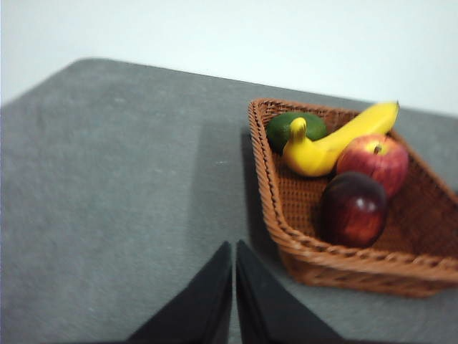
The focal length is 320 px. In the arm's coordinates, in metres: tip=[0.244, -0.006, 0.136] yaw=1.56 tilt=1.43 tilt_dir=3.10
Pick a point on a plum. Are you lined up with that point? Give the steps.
Plum: at (354, 208)
Where the gripper would land if it went straight down: below the picture
Gap right in the picture ≈ 0.111 m
Gap up in the picture ≈ 0.129 m
Picture right, in the arm's axes = (cos(yaw), sin(yaw)) = (cos(1.56), sin(1.56)) = (0.011, 1.000)
Picture up, in the arm's axes = (-sin(yaw), cos(yaw)) = (-1.000, 0.011)
Move = gap right × picture right + gap up × picture up = 0.111 × (0.011, 1.000) + 0.129 × (-1.000, 0.011) = (-0.128, 0.112) m
Goal = tip + move = (0.244, -0.006) + (-0.128, 0.112) = (0.116, 0.106) m
Length of the move = √((-0.128)² + 0.112²) = 0.170 m
Lined up (within 0.02 m)? 0.170 ≥ 0.02, so no
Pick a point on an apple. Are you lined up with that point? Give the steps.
Apple: at (373, 162)
Where the gripper would land if it went straight down: below the picture
Gap right in the picture ≈ 0.148 m
Gap up in the picture ≈ 0.196 m
Picture right, in the arm's axes = (cos(yaw), sin(yaw)) = (cos(1.56), sin(1.56)) = (0.011, 1.000)
Picture up, in the arm's axes = (-sin(yaw), cos(yaw)) = (-1.000, 0.011)
Move = gap right × picture right + gap up × picture up = 0.148 × (0.011, 1.000) + 0.196 × (-1.000, 0.011) = (-0.194, 0.150) m
Goal = tip + move = (0.244, -0.006) + (-0.194, 0.150) = (0.050, 0.144) m
Length of the move = √((-0.194)² + 0.150²) = 0.245 m
Lined up (within 0.02 m)? 0.245 ≥ 0.02, so no
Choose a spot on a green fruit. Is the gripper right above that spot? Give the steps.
Green fruit: at (279, 130)
Where the gripper would land if it went straight down: below the picture
Gap right in the picture ≈ 0.067 m
Gap up in the picture ≈ 0.289 m
Picture right, in the arm's axes = (cos(yaw), sin(yaw)) = (cos(1.56), sin(1.56)) = (0.011, 1.000)
Picture up, in the arm's axes = (-sin(yaw), cos(yaw)) = (-1.000, 0.011)
Move = gap right × picture right + gap up × picture up = 0.067 × (0.011, 1.000) + 0.289 × (-1.000, 0.011) = (-0.288, 0.070) m
Goal = tip + move = (0.244, -0.006) + (-0.288, 0.070) = (-0.044, 0.064) m
Length of the move = √((-0.288)² + 0.070²) = 0.296 m
Lined up (within 0.02 m)? 0.296 ≥ 0.02, so no
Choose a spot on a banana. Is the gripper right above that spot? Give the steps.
Banana: at (336, 140)
Where the gripper would land if it went straight down: below the picture
Gap right in the picture ≈ 0.131 m
Gap up in the picture ≈ 0.263 m
Picture right, in the arm's axes = (cos(yaw), sin(yaw)) = (cos(1.56), sin(1.56)) = (0.011, 1.000)
Picture up, in the arm's axes = (-sin(yaw), cos(yaw)) = (-1.000, 0.011)
Move = gap right × picture right + gap up × picture up = 0.131 × (0.011, 1.000) + 0.263 × (-1.000, 0.011) = (-0.262, 0.134) m
Goal = tip + move = (0.244, -0.006) + (-0.262, 0.134) = (-0.018, 0.128) m
Length of the move = √((-0.262)² + 0.134²) = 0.294 m
Lined up (within 0.02 m)? 0.294 ≥ 0.02, so no
